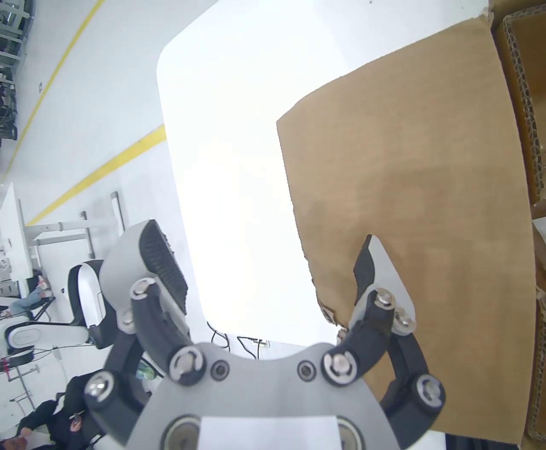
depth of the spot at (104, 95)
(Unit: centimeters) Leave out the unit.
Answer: 161.1
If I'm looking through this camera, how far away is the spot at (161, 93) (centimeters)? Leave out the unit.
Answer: 40.1
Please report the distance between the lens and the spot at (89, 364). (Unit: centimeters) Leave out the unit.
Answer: 225.4
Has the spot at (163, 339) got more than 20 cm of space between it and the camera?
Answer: No.
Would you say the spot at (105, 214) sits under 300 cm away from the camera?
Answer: Yes.
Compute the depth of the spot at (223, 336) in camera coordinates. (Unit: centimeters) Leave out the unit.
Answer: 136.1
